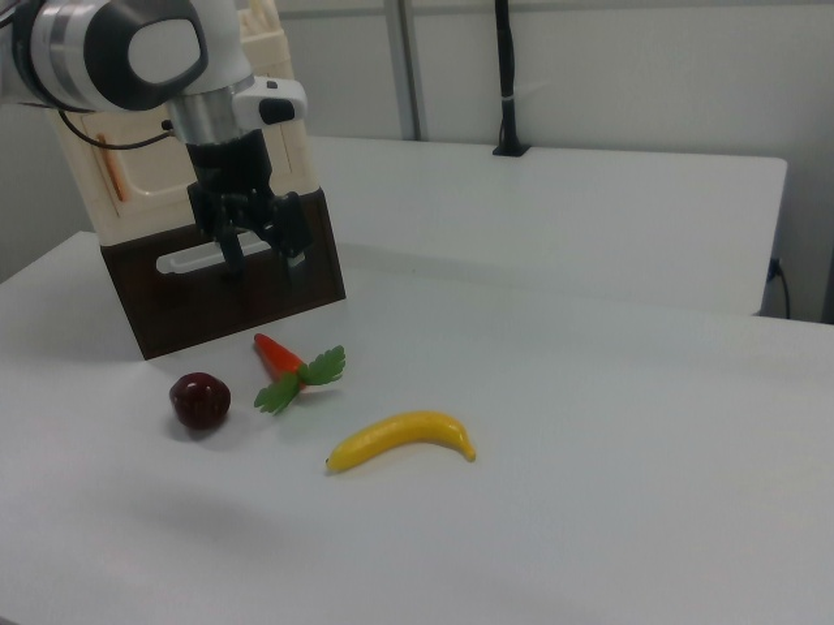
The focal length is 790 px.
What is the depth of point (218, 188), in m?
0.774
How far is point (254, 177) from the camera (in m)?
0.778
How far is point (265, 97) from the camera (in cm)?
73.7
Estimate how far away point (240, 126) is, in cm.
74.3
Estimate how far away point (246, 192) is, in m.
0.790
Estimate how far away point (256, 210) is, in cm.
79.8
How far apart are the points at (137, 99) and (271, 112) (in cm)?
13.7
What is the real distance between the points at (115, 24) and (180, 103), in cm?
11.5
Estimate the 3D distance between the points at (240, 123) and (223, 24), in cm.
8.7
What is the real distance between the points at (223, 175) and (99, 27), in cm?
18.5
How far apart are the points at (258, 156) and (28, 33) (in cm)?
22.1
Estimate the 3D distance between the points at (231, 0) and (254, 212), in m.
0.201
